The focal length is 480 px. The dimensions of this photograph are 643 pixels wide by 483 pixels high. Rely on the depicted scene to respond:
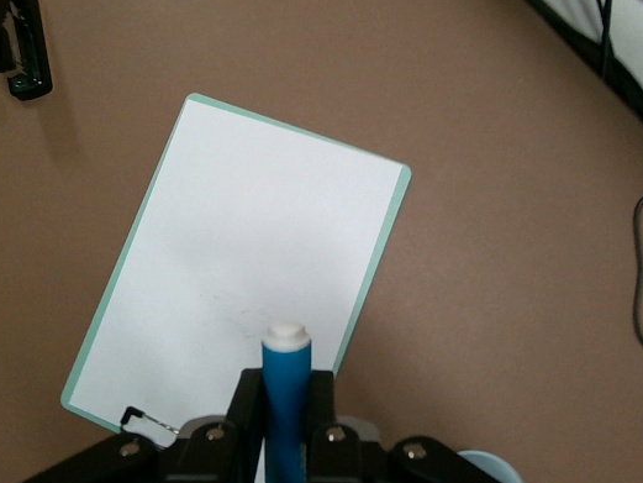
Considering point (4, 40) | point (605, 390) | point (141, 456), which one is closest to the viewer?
point (141, 456)

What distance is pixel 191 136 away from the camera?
0.44 metres

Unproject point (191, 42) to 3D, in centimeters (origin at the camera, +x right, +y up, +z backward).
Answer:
(-12.5, 19.2, -45.4)

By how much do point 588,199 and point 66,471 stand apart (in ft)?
1.35

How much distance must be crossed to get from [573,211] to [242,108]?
0.30 metres

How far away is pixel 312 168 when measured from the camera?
0.43 meters

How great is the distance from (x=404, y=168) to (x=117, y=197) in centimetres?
26.6

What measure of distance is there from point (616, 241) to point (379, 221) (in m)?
0.20

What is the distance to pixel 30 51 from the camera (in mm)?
458

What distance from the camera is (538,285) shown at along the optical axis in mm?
394

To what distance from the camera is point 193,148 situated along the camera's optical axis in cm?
44.1

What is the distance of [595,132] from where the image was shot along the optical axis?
0.40m

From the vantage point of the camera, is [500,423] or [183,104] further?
[183,104]

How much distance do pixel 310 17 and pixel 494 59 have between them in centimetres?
17.3

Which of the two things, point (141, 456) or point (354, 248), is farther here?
point (354, 248)

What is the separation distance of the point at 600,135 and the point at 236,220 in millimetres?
323

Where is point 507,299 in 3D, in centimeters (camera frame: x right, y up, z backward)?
(15.4, -4.8, -39.6)

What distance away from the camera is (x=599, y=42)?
0.41 metres

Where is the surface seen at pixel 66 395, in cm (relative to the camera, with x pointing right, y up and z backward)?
(-23.0, -13.9, -43.1)

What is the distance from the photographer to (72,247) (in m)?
0.45

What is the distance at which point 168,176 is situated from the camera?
0.44 m

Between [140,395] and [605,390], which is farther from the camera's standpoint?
[140,395]

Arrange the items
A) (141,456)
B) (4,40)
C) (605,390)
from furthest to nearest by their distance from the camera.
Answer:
(4,40), (605,390), (141,456)
